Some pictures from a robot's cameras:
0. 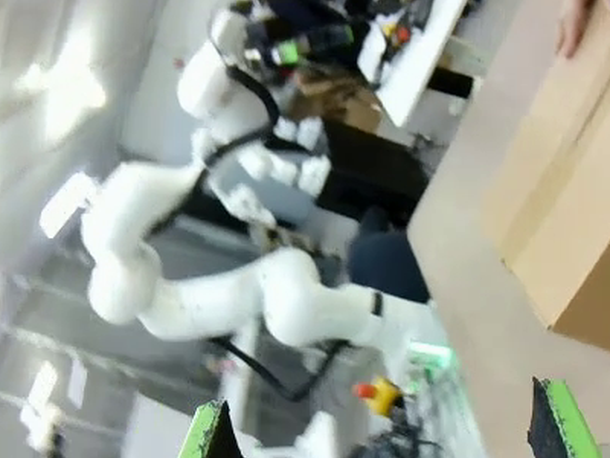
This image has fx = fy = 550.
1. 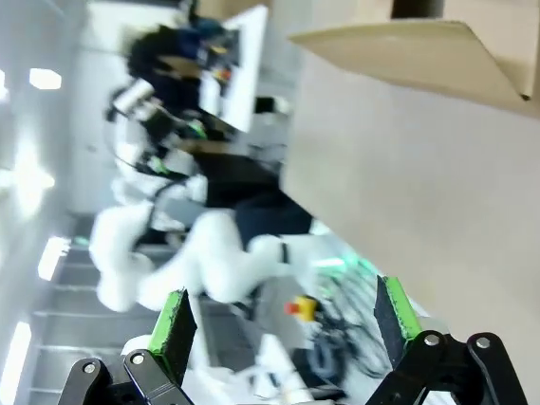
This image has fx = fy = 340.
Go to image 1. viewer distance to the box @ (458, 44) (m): 0.24
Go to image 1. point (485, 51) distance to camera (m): 0.22
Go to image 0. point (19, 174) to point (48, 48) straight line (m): 0.93
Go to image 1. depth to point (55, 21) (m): 3.74
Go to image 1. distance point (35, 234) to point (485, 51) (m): 4.80
